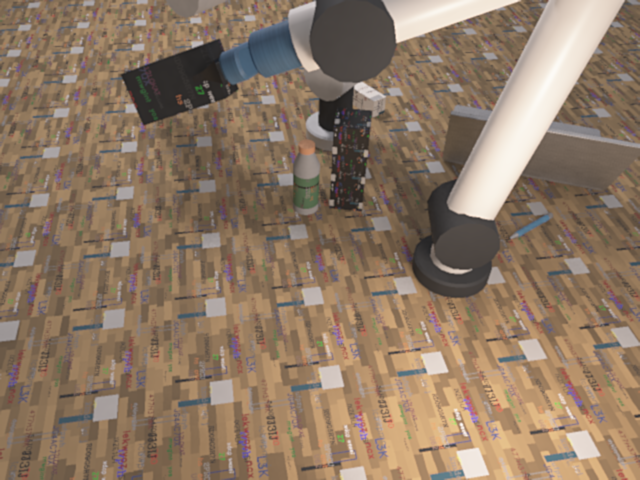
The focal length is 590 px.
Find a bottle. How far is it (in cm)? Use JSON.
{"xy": [306, 179], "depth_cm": 109.9}
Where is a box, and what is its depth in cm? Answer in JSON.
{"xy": [176, 84], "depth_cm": 78.9}
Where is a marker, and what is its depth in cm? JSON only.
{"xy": [531, 226], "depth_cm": 114.0}
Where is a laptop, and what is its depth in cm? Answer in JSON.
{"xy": [552, 153], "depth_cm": 114.3}
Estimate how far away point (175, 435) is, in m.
0.814
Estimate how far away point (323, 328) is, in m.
0.957
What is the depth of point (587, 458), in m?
0.810
